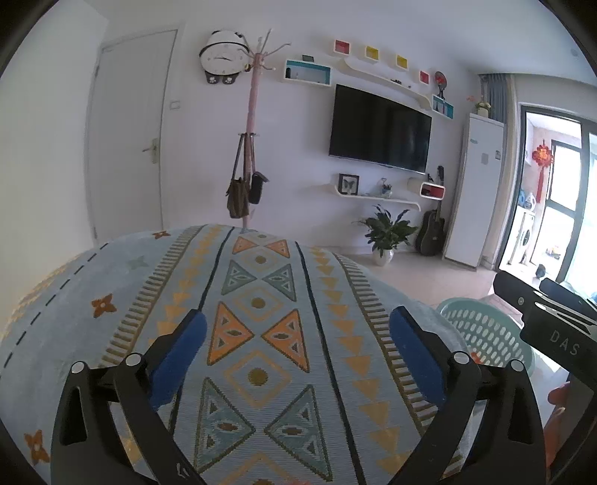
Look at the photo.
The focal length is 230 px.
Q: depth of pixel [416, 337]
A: about 7.6 centimeters
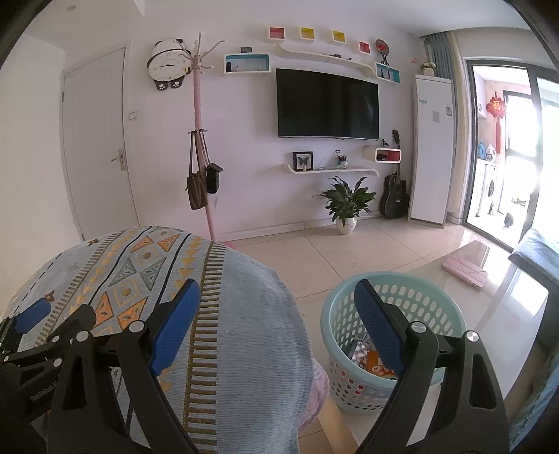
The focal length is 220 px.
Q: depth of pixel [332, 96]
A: about 160.7 centimeters
